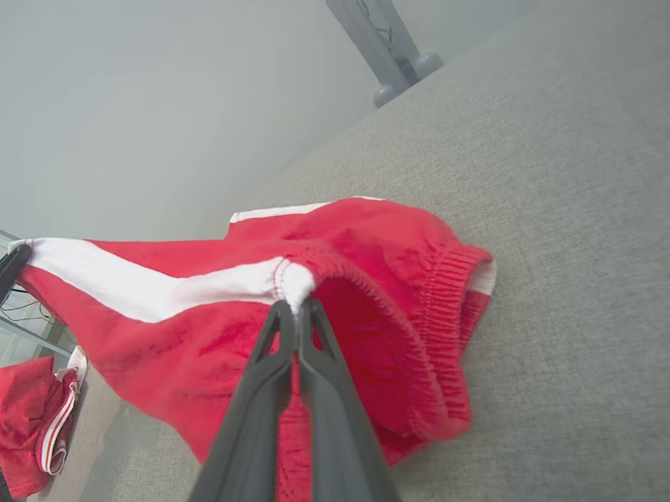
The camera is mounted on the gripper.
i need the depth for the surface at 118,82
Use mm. 564 mm
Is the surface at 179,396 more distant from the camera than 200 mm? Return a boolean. False
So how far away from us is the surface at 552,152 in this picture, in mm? 191 mm
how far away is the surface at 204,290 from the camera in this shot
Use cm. 14.7 cm
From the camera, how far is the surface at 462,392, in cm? 13.8 cm
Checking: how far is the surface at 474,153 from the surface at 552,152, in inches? 1.7 in
